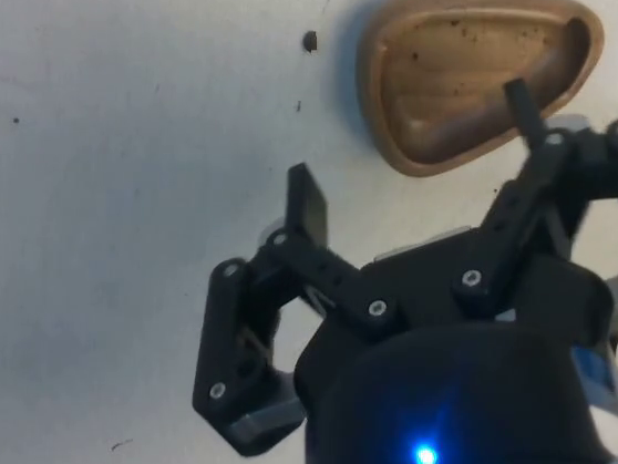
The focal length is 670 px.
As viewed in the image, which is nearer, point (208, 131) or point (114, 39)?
point (114, 39)

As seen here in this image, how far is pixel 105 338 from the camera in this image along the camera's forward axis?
362 millimetres

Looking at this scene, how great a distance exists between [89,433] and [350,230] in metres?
0.209

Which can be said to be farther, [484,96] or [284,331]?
[284,331]

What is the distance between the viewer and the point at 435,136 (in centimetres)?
29.2

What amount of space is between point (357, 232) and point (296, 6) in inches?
4.51

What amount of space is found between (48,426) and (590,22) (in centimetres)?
35.6

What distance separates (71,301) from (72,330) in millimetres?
20

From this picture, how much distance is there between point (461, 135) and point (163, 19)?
13.1 centimetres

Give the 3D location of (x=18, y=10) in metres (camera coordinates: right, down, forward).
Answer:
(-0.109, -0.083, 0.257)

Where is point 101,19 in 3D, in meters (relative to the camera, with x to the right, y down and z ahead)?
(-0.079, -0.081, 0.261)

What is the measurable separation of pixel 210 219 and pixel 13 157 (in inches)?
3.47

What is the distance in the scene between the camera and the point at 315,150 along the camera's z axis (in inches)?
11.84

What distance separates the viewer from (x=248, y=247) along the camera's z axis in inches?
13.05

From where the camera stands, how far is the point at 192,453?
0.427m

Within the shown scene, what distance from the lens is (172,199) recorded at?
0.312 meters

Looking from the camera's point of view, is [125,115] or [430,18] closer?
[430,18]

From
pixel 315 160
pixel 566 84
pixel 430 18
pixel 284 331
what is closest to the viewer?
pixel 430 18

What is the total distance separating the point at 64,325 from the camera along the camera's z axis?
35.4 cm

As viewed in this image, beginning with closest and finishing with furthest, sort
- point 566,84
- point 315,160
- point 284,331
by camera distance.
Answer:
1. point 566,84
2. point 315,160
3. point 284,331

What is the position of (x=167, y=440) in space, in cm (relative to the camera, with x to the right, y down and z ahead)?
(-8.7, 12.8, 41.7)

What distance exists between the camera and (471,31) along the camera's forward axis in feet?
0.868

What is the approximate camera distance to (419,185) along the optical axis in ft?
1.037
